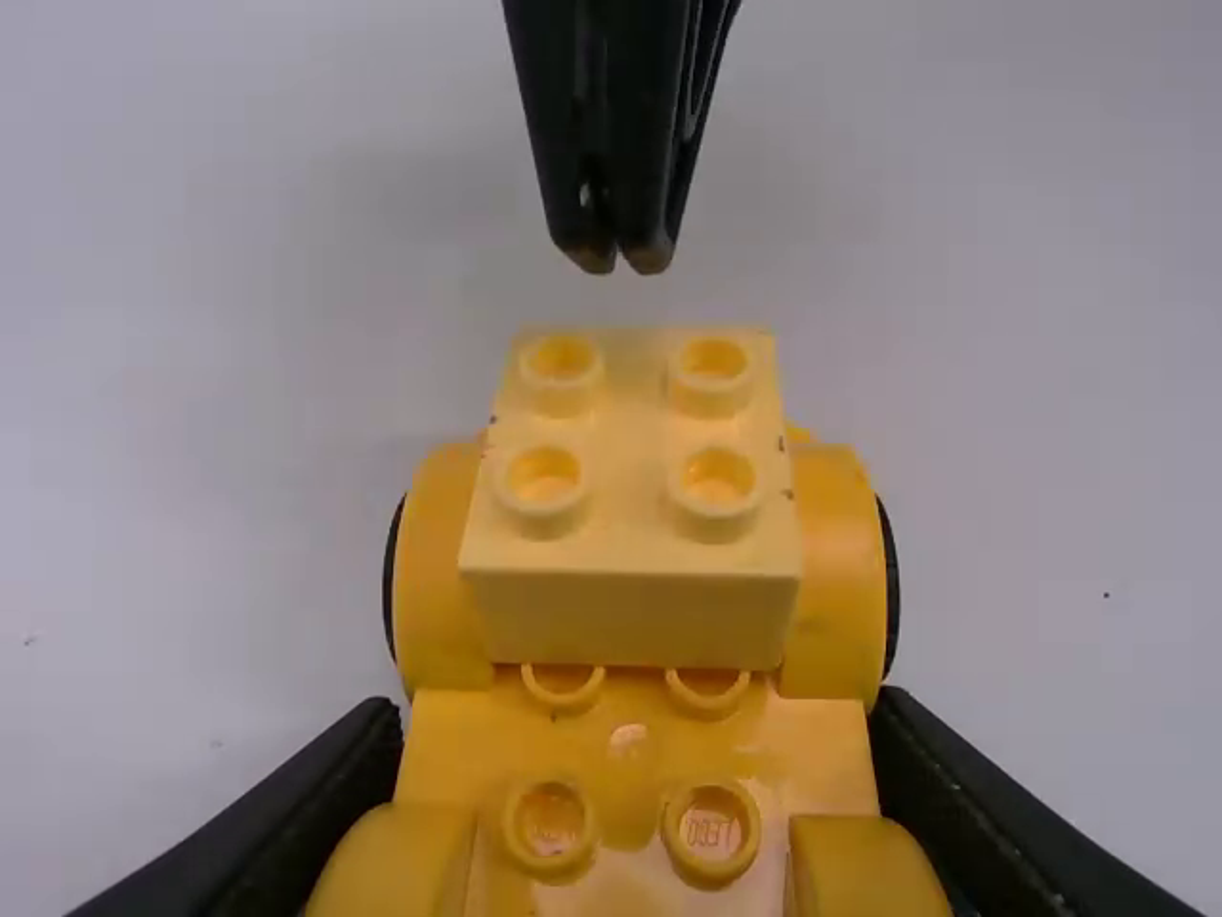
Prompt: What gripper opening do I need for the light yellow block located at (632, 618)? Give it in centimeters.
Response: 3.2 centimeters

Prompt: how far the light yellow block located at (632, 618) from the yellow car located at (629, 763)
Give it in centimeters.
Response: 1.6 centimeters

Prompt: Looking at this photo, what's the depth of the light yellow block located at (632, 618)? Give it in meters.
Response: 0.074 meters

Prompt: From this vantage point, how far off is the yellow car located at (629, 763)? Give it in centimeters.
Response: 7.7 centimeters

